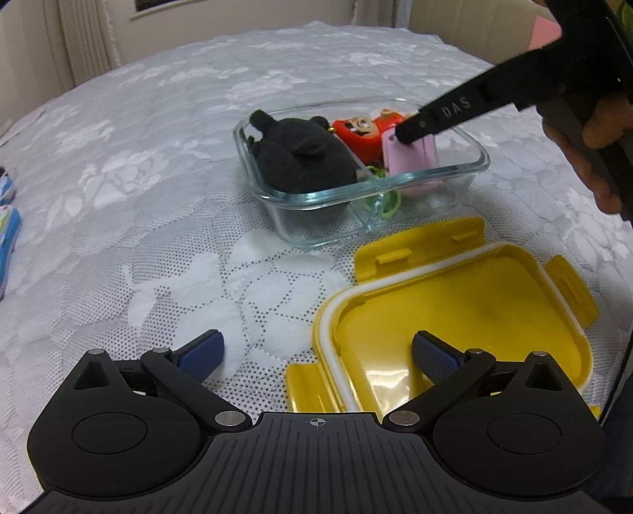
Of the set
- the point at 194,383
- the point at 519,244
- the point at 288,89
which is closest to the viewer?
the point at 194,383

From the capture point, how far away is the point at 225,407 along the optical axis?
0.215 ft

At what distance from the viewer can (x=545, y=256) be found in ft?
0.67

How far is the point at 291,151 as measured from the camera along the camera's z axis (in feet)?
0.61

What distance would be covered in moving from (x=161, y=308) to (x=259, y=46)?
2.642 ft

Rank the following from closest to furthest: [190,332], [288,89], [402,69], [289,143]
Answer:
[190,332] → [289,143] → [288,89] → [402,69]

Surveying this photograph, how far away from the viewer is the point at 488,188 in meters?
0.26

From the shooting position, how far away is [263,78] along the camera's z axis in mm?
454

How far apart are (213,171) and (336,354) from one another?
0.21m

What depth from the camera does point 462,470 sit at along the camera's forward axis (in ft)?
0.13

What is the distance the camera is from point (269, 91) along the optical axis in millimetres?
406

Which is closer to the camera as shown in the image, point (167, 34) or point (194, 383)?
point (194, 383)

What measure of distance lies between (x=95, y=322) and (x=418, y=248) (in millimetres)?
230

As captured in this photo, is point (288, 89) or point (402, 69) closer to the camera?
point (288, 89)

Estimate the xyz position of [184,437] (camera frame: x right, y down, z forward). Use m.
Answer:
(-0.029, 0.038, 0.051)

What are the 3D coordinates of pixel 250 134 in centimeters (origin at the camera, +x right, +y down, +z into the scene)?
(-5.3, -10.2, 21.9)

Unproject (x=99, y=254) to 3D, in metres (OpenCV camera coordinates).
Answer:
(-0.183, -0.006, 0.200)

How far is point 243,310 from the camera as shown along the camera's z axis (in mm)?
172

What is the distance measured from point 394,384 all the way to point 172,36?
211.7cm

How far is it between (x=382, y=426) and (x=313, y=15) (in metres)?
2.29

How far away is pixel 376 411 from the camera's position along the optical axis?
0.13 m

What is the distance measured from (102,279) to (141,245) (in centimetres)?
4.3

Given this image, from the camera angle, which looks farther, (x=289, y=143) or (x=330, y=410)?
(x=289, y=143)
